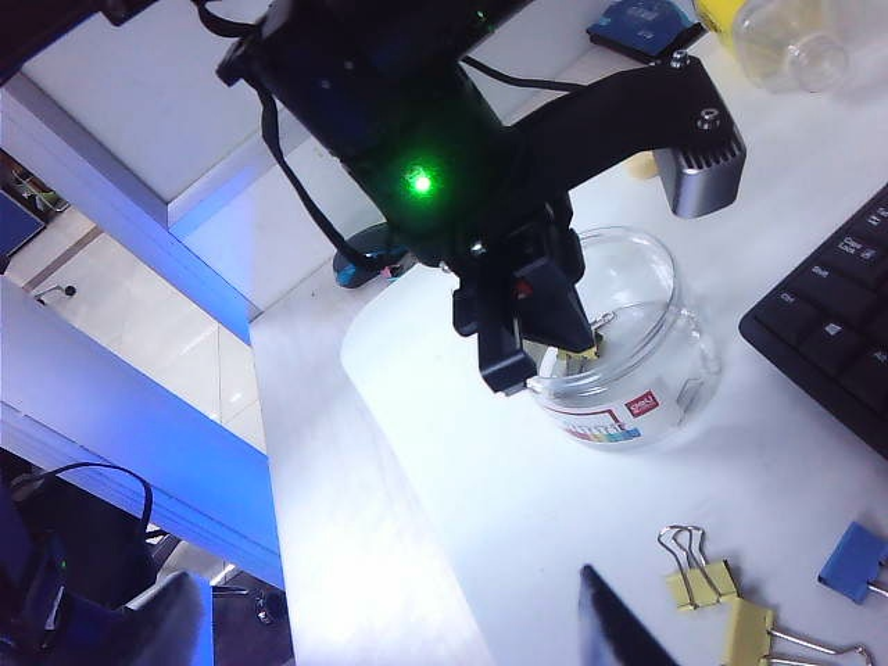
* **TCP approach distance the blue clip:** 10 centimetres
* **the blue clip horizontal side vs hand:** right
